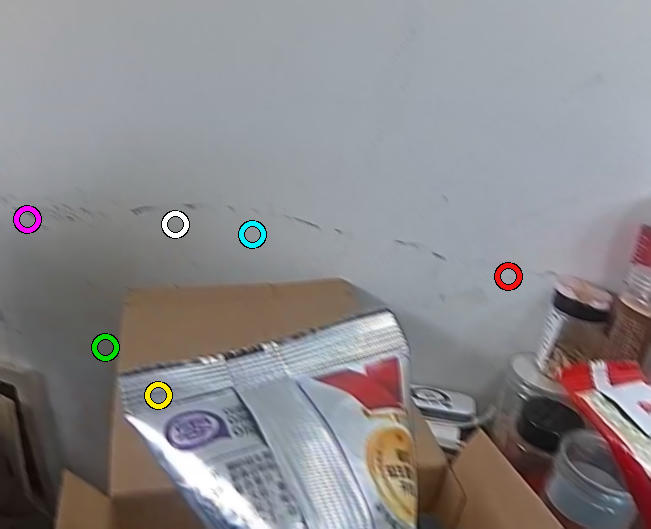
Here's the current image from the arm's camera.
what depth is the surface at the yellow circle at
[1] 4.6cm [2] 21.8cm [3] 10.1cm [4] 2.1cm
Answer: [3]
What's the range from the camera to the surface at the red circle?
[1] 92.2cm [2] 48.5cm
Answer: [2]
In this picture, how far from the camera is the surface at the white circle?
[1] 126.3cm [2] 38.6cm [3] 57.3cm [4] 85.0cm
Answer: [3]
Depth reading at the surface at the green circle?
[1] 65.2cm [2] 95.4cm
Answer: [1]
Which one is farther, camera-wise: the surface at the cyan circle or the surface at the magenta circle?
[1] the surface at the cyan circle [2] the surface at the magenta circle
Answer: [2]
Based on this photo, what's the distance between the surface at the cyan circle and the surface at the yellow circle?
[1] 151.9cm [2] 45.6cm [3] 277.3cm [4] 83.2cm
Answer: [2]
